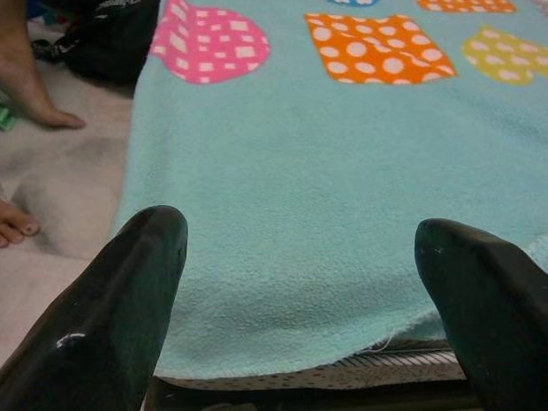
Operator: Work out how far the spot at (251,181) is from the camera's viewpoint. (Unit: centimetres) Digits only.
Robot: 23.7
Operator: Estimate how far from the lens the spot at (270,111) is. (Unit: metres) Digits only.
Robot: 0.284
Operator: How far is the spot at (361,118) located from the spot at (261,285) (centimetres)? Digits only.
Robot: 16.5
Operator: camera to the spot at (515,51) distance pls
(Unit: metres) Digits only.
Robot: 0.392
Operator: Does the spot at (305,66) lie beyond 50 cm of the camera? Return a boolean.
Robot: False
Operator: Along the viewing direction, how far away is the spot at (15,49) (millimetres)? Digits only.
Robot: 760
